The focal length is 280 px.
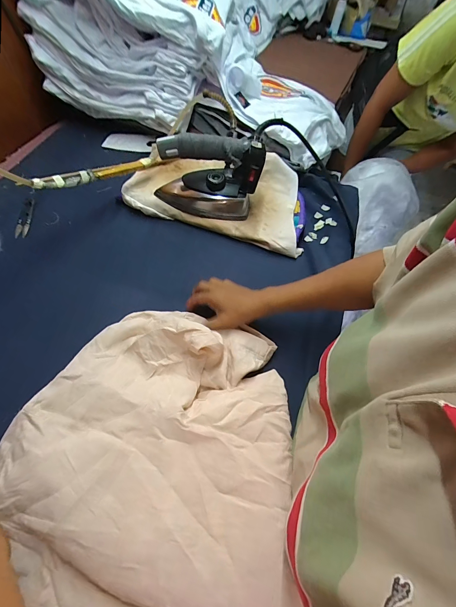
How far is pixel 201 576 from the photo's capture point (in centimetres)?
29.1

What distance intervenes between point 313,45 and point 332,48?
0.295 ft

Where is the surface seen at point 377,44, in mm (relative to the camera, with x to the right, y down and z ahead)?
(631, -1097, 1202)

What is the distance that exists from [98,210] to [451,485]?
0.69 m

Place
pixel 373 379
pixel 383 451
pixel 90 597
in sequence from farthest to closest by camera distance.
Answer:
pixel 90 597
pixel 373 379
pixel 383 451

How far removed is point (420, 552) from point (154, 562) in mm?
268

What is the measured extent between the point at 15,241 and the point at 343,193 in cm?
70.9

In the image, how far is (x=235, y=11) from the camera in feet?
3.25

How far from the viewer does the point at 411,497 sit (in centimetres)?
16.8

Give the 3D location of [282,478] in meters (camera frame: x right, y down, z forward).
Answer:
(0.068, 0.222, 0.359)

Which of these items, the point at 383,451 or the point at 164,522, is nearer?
the point at 383,451

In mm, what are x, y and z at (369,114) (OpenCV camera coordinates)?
(428, -573, 859)

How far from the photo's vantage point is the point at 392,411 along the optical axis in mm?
203

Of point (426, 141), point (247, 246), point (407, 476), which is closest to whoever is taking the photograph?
point (407, 476)

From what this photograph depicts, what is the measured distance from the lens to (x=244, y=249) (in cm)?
60.1

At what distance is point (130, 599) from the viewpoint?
11.60 inches

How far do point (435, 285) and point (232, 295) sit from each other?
0.28 metres

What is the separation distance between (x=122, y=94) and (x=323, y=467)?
2.750ft

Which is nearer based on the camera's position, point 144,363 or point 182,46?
point 144,363

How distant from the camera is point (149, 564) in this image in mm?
295

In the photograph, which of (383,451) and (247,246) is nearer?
(383,451)

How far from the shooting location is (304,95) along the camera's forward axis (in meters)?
0.81

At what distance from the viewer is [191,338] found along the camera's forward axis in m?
0.40
